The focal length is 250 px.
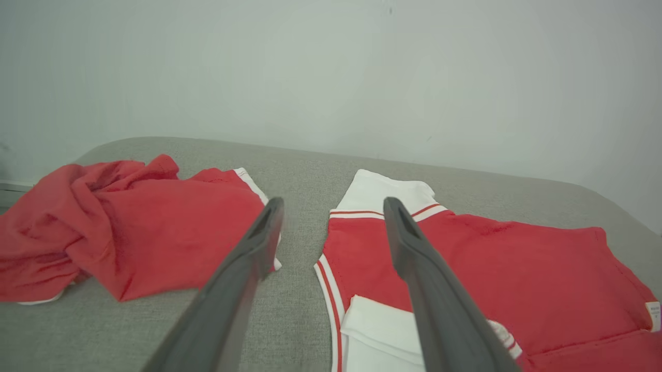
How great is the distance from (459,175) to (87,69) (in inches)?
29.62

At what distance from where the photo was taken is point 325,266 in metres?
0.23

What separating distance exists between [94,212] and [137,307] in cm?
8.2

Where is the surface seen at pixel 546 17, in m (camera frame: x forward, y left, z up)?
(0.490, -0.454, 0.331)

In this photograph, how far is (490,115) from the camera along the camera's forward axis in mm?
603

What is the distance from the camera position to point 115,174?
0.24 meters

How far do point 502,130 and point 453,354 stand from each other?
729 mm

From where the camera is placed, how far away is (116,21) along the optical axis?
0.45m

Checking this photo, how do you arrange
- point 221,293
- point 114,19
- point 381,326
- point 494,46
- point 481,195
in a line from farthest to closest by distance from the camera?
point 494,46
point 114,19
point 481,195
point 381,326
point 221,293

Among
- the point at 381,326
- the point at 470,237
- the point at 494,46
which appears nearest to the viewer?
the point at 381,326

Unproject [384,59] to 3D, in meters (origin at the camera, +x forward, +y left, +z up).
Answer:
(0.516, -0.116, 0.244)

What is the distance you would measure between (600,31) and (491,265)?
25.29 inches

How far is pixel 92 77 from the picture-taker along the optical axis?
19.33 inches

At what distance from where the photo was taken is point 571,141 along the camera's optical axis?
0.66 meters

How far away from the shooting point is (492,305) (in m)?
0.23

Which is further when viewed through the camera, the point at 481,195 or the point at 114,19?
the point at 114,19

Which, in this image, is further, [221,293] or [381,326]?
[381,326]

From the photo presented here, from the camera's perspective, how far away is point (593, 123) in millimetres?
633

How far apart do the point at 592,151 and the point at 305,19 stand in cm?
86.0

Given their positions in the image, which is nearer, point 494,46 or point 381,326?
point 381,326

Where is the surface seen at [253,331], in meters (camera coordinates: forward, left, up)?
(0.187, 0.056, -0.116)

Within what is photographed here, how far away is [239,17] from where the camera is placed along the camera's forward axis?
0.46 meters

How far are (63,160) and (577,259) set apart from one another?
3.299 feet
